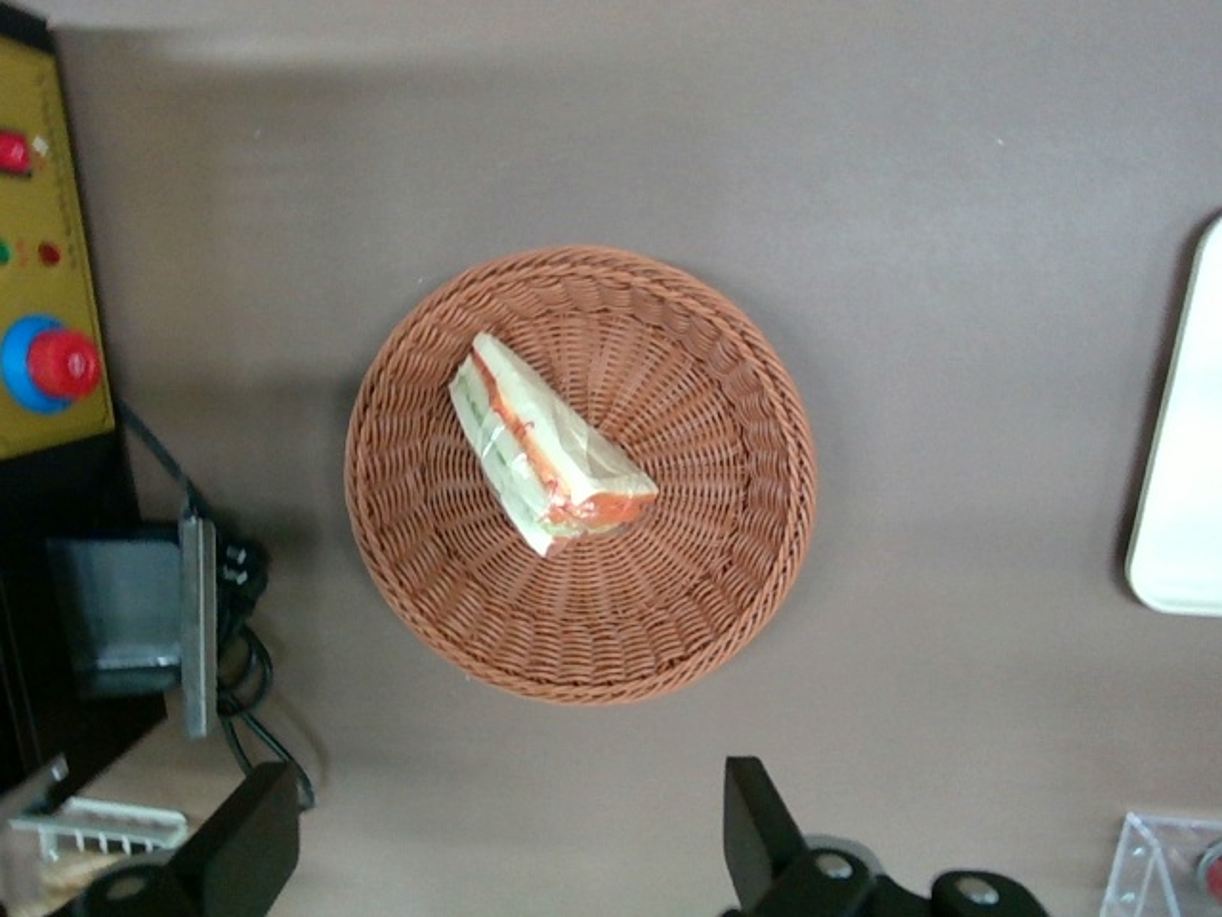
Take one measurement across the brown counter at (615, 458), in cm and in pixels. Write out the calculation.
Physical size: about 65.5 cm
Opposite edges: (178, 458), (1137, 458)
Size in pixels = 1137 - 178 = 959 px
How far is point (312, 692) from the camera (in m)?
0.562
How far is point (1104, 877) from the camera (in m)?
0.553
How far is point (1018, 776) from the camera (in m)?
0.540
